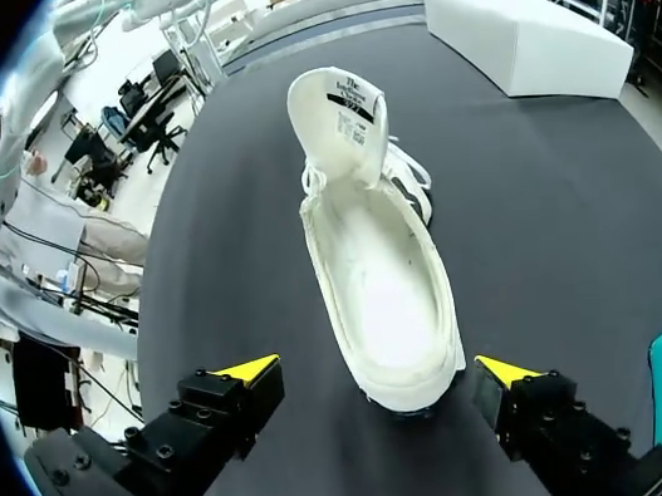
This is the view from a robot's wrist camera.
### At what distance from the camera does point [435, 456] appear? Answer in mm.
Approx. 156mm

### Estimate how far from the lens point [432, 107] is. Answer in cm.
Approx. 32.3cm

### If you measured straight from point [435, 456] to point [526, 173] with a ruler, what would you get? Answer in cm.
Approx. 30.8cm

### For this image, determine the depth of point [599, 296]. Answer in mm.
Approx. 149mm

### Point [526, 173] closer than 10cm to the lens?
No

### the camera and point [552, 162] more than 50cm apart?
No

